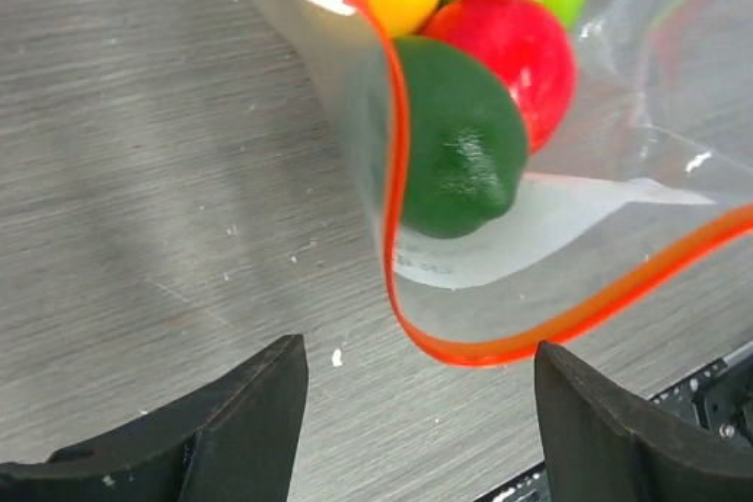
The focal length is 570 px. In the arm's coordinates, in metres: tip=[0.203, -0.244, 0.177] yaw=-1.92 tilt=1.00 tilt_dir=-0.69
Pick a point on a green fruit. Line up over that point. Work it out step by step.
Green fruit: at (471, 144)
Spot straight below the gripper: (277, 327)
Error right in the image ≈ 0.034 m
Error up in the image ≈ 0.067 m
Image right, in the arm's axes = (cos(yaw), sin(yaw)) = (cos(-1.92), sin(-1.92)) = (-0.342, -0.940)
Image up, in the arm's axes = (-sin(yaw), cos(yaw)) = (0.940, -0.342)
Move = error right · image right + error up · image up = 0.034 · (-0.342, -0.940) + 0.067 · (0.940, -0.342) = (0.051, -0.055) m
Goal = tip + move = (0.203, -0.244) + (0.051, -0.055) = (0.254, -0.299) m
Distance to move = √(0.051² + (-0.055)²) = 0.075 m
Lined up before the move (within 0.02 m)? 0.075 ≥ 0.02, so no
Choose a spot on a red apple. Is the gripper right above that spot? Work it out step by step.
Red apple: at (506, 29)
Spot straight below the gripper: (277, 327)
Error right in the image ≈ 0.072 m
Error up in the image ≈ 0.130 m
Image right, in the arm's axes = (cos(yaw), sin(yaw)) = (cos(-1.92), sin(-1.92)) = (-0.342, -0.940)
Image up, in the arm's axes = (-sin(yaw), cos(yaw)) = (0.940, -0.342)
Move = error right · image right + error up · image up = 0.072 · (-0.342, -0.940) + 0.130 · (0.940, -0.342) = (0.098, -0.112) m
Goal = tip + move = (0.203, -0.244) + (0.098, -0.112) = (0.301, -0.356) m
Distance to move = √(0.098² + (-0.112)²) = 0.149 m
Lined up (within 0.02 m)? 0.149 ≥ 0.02, so no
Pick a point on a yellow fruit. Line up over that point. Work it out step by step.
Yellow fruit: at (402, 10)
Spot straight below the gripper: (277, 327)
Error right in the image ≈ 0.036 m
Error up in the image ≈ 0.142 m
Image right, in the arm's axes = (cos(yaw), sin(yaw)) = (cos(-1.92), sin(-1.92)) = (-0.342, -0.940)
Image up, in the arm's axes = (-sin(yaw), cos(yaw)) = (0.940, -0.342)
Move = error right · image right + error up · image up = 0.036 · (-0.342, -0.940) + 0.142 · (0.940, -0.342) = (0.121, -0.082) m
Goal = tip + move = (0.203, -0.244) + (0.121, -0.082) = (0.324, -0.326) m
Distance to move = √(0.121² + (-0.082)²) = 0.146 m
Lined up before the move (within 0.02 m)? 0.146 ≥ 0.02, so no
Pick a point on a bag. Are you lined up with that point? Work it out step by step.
Bag: at (733, 54)
Spot straight below the gripper: (277, 327)
Error right in the image ≈ 0.346 m
Error up in the image ≈ 0.210 m
Image right, in the arm's axes = (cos(yaw), sin(yaw)) = (cos(-1.92), sin(-1.92)) = (-0.342, -0.940)
Image up, in the arm's axes = (-sin(yaw), cos(yaw)) = (0.940, -0.342)
Move = error right · image right + error up · image up = 0.346 · (-0.342, -0.940) + 0.210 · (0.940, -0.342) = (0.079, -0.397) m
Goal = tip + move = (0.203, -0.244) + (0.079, -0.397) = (0.282, -0.641) m
Distance to move = √(0.079² + (-0.397)²) = 0.405 m
Lined up (within 0.02 m)? 0.405 ≥ 0.02, so no
